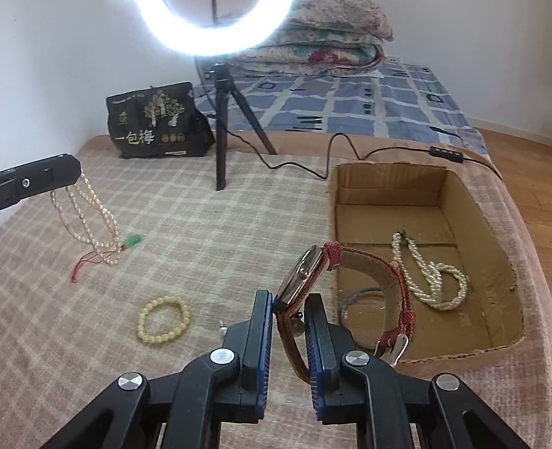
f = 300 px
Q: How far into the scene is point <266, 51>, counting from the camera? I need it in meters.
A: 1.031 m, roughly.
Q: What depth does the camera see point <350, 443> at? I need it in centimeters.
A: 18.3 cm from the camera.
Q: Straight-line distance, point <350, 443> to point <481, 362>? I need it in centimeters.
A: The distance is about 12.2 cm.
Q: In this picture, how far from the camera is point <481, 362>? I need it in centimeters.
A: 17.8 cm.
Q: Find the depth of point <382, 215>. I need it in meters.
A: Point <382, 215> sits about 0.374 m away.
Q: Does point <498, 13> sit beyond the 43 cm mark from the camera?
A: yes
